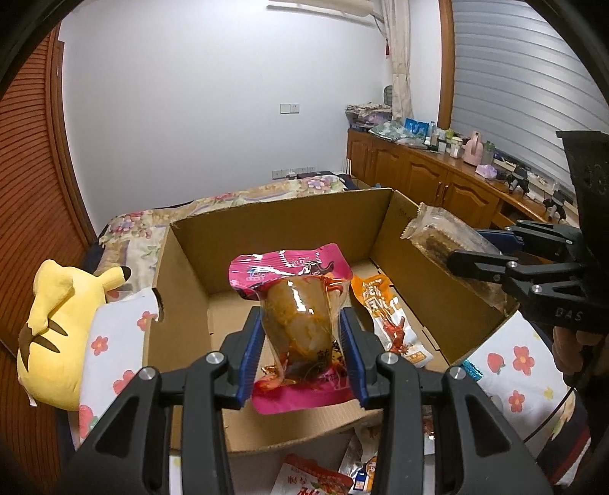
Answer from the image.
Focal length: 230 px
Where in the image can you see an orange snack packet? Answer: x=388, y=316
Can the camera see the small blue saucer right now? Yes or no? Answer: no
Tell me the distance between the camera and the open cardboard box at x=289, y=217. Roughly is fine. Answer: approximately 29 cm
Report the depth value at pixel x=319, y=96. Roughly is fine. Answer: approximately 171 cm
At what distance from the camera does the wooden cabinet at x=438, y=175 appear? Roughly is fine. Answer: approximately 124 cm
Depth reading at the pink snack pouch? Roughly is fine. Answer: approximately 11 cm
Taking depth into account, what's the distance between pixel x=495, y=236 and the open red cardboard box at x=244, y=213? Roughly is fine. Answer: open red cardboard box not visible
